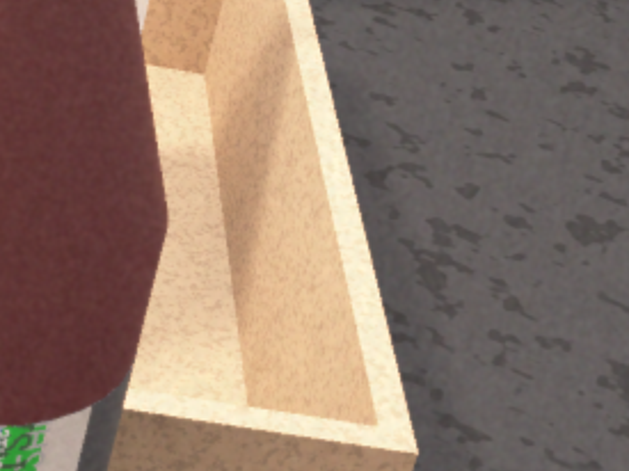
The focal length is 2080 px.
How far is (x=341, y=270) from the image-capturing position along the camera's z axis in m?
0.444

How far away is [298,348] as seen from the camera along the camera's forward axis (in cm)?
47.3

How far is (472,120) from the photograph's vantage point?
0.701 meters

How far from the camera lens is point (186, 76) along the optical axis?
0.669 metres

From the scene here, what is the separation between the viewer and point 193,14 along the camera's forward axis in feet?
2.172

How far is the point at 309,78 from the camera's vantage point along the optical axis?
1.703 feet

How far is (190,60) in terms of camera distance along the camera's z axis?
670 millimetres
